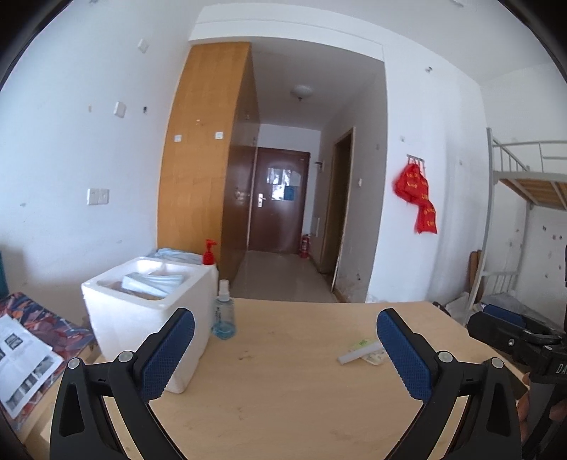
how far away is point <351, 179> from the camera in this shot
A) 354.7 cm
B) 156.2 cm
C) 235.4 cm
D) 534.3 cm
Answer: C
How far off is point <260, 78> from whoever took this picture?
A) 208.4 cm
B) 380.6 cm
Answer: A
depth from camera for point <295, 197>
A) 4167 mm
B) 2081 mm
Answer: A
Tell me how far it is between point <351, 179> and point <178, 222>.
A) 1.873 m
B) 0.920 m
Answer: A
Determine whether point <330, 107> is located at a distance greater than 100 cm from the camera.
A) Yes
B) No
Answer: A
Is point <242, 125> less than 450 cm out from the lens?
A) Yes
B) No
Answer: A
